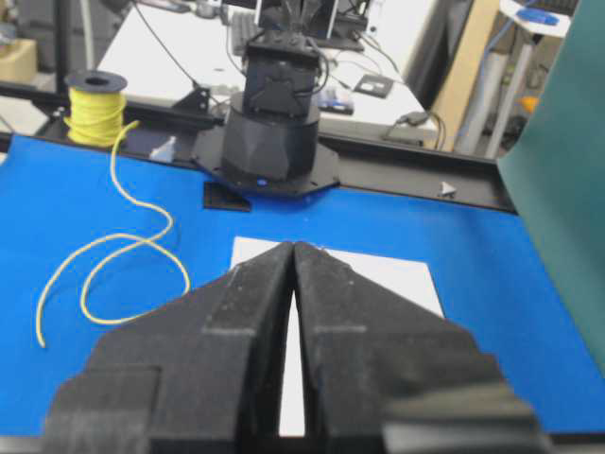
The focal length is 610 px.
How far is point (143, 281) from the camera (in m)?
0.581
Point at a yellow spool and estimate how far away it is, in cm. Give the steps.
Position in the image: (97, 106)
Opposite edges: (92, 145), (98, 71)
Apparent size = √((98 − 92)² + (145 − 71)²) = 74 px
True size ≈ 10.0 cm
Distance from the camera = focal length × true size / apparent size = 610 × 10.0 / 74 = 82.4 cm
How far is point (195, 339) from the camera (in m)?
0.079
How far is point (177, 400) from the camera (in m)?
0.068
